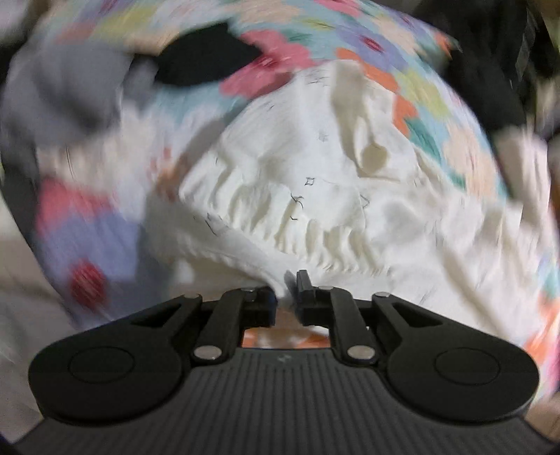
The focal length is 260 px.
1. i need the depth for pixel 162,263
21.3 cm
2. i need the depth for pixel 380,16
50.6 cm
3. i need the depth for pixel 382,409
4.2 cm
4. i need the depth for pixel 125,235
21.4 cm
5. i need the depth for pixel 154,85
26.5 cm
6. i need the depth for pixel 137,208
22.6 cm
